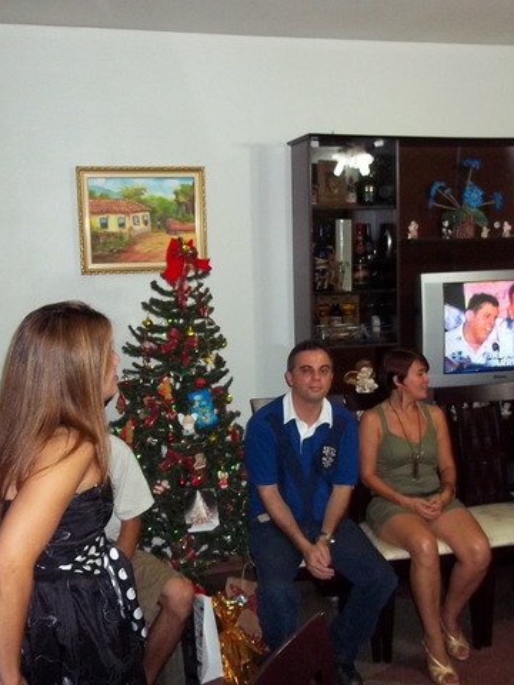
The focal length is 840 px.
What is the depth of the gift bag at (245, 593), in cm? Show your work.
Endpoints: (234, 576), (260, 638)
True size ≈ 27.9 cm
Size in pixels = √((260 − 234)² + (638 − 576)²) = 67 px
Distance = focal length × true size ÷ size in pixels = 840 × 27.9 ÷ 67 = 349.8 cm
